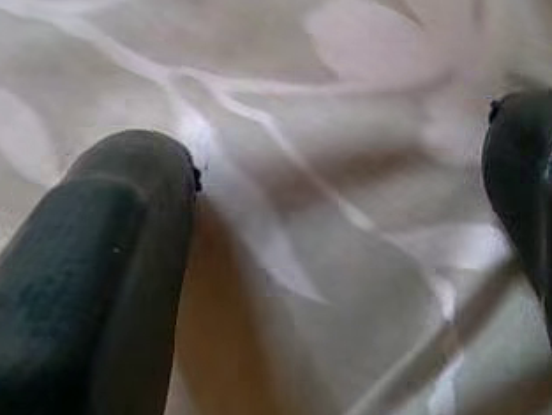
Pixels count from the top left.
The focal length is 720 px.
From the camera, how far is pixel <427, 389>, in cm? 10.4 centimeters from the camera.
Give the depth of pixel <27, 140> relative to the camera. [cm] Estimated at 11.6 centimeters.
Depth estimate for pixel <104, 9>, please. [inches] The camera is 4.4 inches from pixel <104, 9>.
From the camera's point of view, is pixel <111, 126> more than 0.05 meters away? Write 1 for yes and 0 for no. 1
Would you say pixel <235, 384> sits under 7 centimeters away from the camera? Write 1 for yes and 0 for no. 0
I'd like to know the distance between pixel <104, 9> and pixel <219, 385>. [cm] Around 5.9 centimeters.
